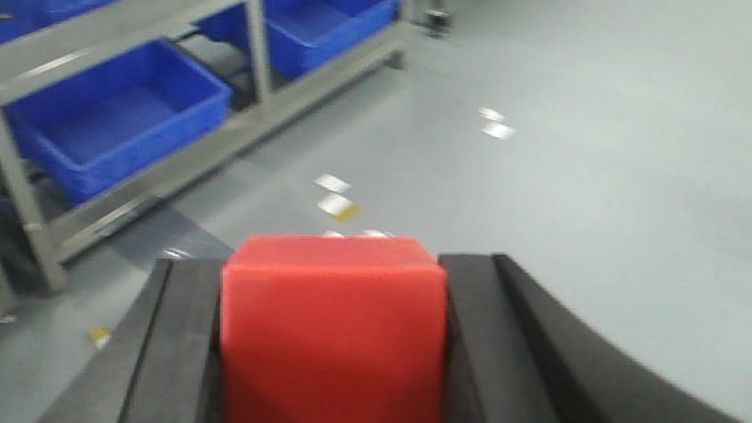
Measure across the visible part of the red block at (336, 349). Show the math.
Real span: about 3.2 cm
Endpoints: (221, 349), (444, 349)
Span in pixels = 444 - 221 = 223 px
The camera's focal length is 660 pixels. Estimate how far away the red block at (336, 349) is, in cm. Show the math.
Distance = focal length * real span / span in pixels = 660 * 3.2 / 223 = 9.5 cm
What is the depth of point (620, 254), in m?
1.469
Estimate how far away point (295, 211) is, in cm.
164.1
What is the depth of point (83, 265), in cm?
152.3
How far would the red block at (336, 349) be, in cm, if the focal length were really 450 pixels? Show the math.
Distance = focal length * real span / span in pixels = 450 * 3.2 / 223 = 6.5 cm
